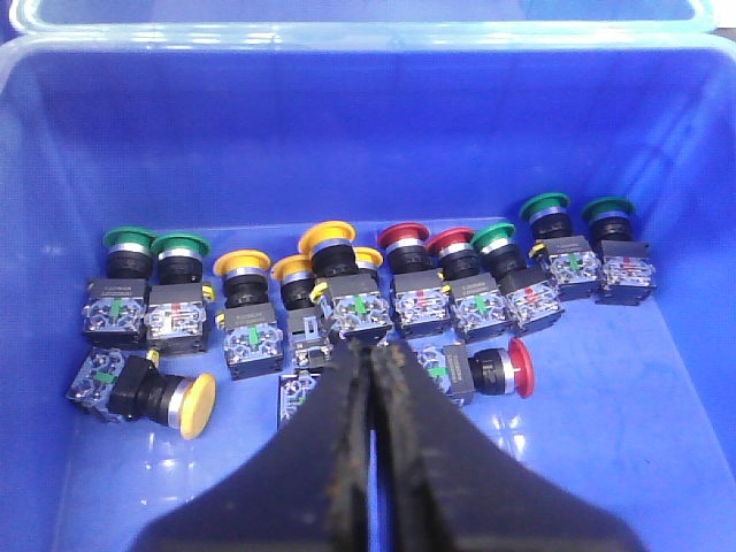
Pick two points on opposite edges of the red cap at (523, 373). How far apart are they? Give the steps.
True size: about 3.6 cm
Edges: (516, 337), (528, 395)
Apparent size = sqrt((528 - 516)^2 + (395 - 337)^2) = 59 px
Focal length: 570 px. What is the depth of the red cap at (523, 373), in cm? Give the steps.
Depth = focal length * true size / apparent size = 570 * 3.6 / 59 = 34.8 cm
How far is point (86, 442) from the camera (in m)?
0.329
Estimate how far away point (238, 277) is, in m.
0.368
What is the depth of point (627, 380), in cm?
38.3
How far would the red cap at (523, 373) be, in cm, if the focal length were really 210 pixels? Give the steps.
Depth = focal length * true size / apparent size = 210 * 3.6 / 59 = 12.8 cm
